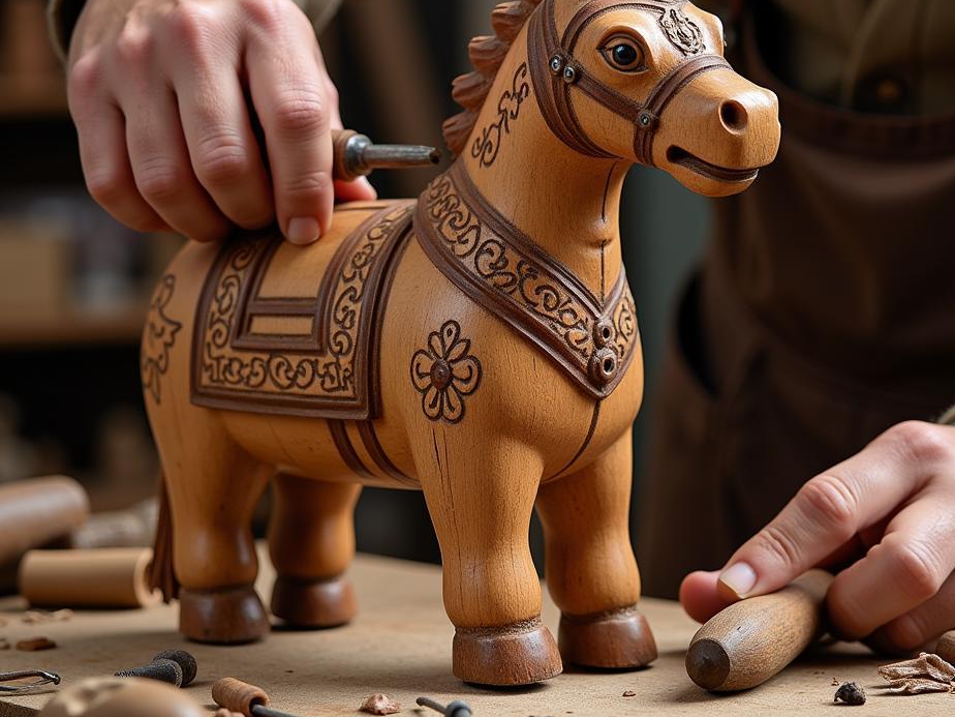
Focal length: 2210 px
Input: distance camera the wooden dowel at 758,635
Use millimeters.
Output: It's roughly 784 millimeters from the lens.
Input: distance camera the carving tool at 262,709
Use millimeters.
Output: It's roughly 750 millimeters from the lens.
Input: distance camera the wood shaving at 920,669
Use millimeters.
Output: It's roughly 804 millimeters from the lens.
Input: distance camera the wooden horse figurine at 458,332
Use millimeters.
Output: It's roughly 783 millimeters from the lens.
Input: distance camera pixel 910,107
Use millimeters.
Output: It's roughly 1051 millimeters from the lens.
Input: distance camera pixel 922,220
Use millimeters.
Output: It's roughly 1039 millimeters from the lens.
